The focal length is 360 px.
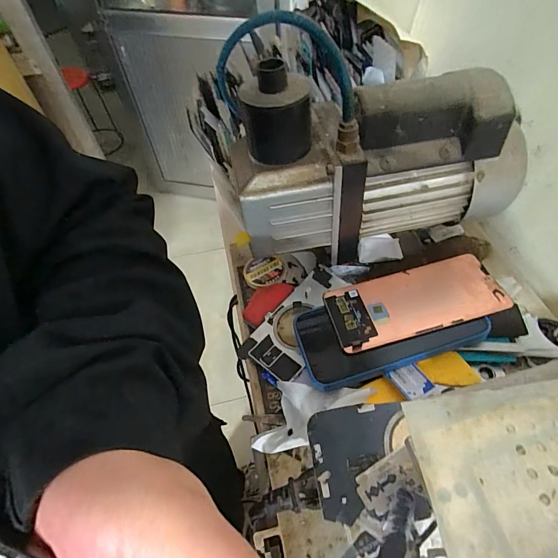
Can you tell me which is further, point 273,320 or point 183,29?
point 183,29

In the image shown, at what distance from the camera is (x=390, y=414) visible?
0.755ft

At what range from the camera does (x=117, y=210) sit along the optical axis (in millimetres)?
273

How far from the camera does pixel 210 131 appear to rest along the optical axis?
31.40 inches

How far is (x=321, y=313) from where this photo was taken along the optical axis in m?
0.343

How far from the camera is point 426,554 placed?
0.186 meters

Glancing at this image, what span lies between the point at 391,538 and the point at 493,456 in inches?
2.85

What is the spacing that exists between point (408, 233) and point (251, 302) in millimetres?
207

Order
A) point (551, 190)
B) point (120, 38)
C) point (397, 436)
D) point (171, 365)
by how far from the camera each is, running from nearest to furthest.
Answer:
point (171, 365)
point (397, 436)
point (551, 190)
point (120, 38)

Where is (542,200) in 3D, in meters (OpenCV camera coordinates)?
(0.315, -0.094, 0.416)

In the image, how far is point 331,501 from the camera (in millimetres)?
203

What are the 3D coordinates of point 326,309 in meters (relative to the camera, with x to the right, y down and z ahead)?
(0.046, 0.029, 0.345)

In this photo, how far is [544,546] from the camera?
14.1 cm

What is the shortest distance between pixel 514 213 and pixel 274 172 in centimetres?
35.4

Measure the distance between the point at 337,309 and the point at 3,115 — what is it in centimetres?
28.8

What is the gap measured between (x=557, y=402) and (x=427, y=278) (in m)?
0.187

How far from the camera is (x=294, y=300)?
1.241 feet

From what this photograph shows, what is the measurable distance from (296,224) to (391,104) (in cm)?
12.6

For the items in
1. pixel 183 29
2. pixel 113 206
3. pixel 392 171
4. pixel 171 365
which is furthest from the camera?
pixel 183 29

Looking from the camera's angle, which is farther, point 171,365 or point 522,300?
point 522,300

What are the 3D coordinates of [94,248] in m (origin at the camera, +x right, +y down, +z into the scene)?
(-0.121, -0.020, 0.245)

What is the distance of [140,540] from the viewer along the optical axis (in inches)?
4.34

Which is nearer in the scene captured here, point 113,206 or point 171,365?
point 171,365
